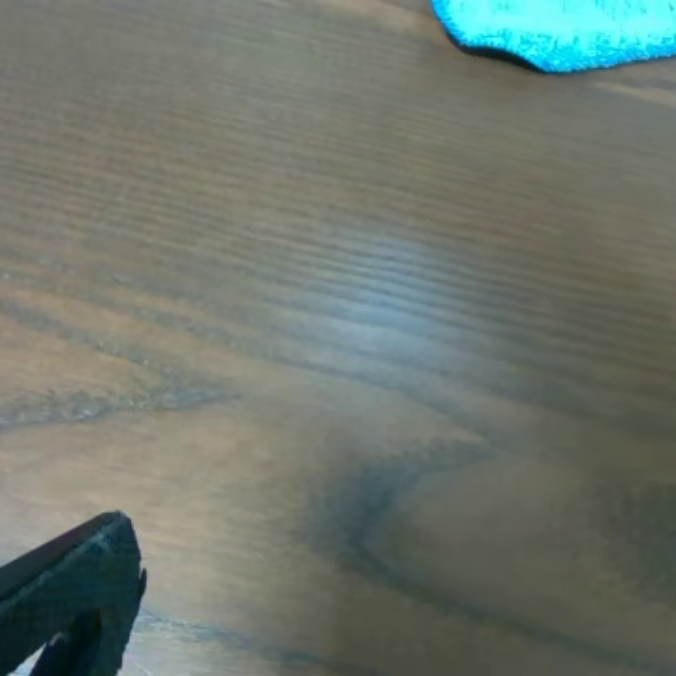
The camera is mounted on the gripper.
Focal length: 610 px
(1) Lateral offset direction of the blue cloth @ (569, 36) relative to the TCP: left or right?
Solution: Pretty sure it's right.
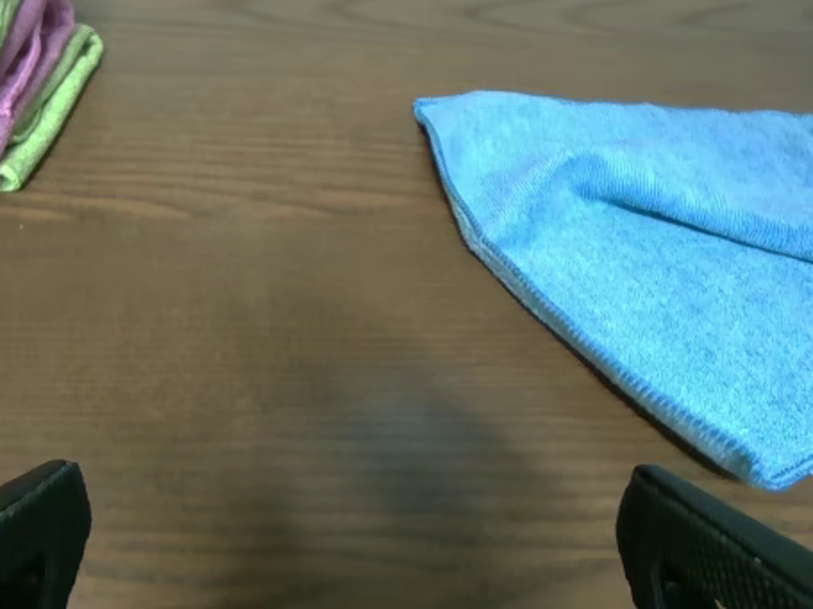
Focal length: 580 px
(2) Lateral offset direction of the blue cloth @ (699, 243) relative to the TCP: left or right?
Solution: Pretty sure it's right.
